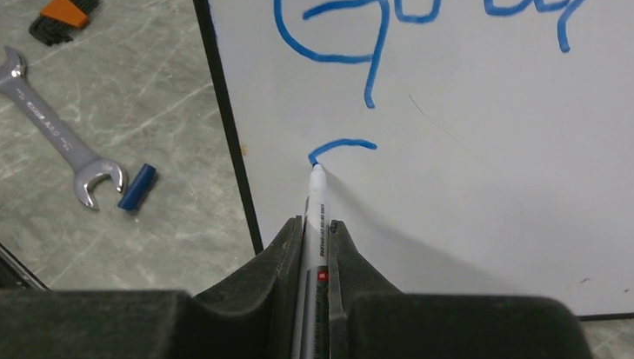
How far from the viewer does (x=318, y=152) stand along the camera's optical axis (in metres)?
0.183

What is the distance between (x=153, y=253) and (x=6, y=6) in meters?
0.343

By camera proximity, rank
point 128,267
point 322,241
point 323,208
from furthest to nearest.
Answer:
point 128,267 → point 323,208 → point 322,241

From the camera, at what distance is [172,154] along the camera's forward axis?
340mm

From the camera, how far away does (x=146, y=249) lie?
0.311 metres

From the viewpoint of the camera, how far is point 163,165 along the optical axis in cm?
33.7

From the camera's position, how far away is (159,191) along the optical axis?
0.328 metres

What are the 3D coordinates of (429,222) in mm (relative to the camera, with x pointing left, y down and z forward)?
(-61, 23, 201)

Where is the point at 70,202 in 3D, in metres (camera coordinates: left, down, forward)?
(0.213, 0.020, 0.332)

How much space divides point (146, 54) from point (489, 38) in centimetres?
34.1

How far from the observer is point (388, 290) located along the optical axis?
3.09 inches

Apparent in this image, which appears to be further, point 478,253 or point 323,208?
point 478,253

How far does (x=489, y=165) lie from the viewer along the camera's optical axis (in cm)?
18.3

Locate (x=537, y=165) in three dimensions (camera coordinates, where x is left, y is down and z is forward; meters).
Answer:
(-0.110, -0.007, 0.183)

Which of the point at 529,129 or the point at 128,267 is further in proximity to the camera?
the point at 128,267

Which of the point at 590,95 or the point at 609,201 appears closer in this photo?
the point at 590,95

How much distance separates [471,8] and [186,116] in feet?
0.904

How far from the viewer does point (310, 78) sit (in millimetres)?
164

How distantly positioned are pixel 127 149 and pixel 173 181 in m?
0.058

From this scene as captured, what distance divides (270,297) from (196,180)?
0.272 m

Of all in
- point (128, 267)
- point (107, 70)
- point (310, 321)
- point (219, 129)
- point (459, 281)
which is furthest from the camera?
point (107, 70)

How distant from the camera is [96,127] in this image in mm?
357

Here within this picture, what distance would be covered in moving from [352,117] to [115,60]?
0.318 metres
